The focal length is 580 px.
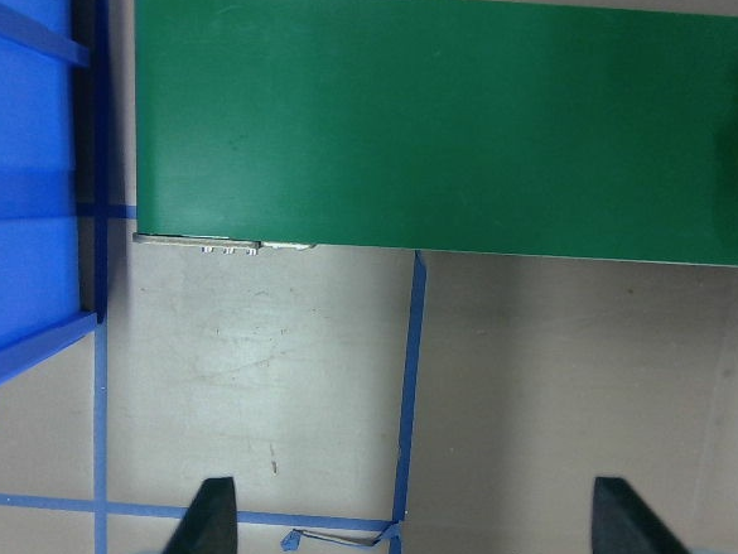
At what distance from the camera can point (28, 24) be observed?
34.3cm

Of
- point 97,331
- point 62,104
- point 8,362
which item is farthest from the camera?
point 97,331

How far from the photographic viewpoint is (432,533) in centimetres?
47.3

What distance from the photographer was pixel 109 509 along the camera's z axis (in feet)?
1.543

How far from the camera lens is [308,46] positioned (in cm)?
35.2

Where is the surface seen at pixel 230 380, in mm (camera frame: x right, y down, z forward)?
(-108, 80, 454)

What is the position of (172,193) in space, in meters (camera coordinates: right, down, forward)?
(-0.122, -0.052, 0.364)

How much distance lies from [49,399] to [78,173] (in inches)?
6.97

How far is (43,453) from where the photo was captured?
46.4cm

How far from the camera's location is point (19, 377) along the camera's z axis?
45.5 cm

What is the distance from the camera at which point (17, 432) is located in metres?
0.461

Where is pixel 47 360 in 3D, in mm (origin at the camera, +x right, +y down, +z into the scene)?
(-248, 64, 453)

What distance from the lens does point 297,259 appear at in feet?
1.443

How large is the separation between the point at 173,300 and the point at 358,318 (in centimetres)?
14.1

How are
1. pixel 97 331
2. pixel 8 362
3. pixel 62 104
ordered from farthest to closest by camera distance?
pixel 97 331
pixel 62 104
pixel 8 362

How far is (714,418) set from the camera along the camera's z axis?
18.01 inches

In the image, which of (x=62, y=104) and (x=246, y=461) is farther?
(x=246, y=461)

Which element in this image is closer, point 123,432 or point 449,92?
point 449,92

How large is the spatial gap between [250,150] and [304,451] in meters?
0.239

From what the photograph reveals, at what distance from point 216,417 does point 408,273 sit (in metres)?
0.188

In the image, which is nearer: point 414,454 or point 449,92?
point 449,92

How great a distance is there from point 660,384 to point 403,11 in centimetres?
33.5

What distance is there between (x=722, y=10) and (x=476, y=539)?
1.439ft
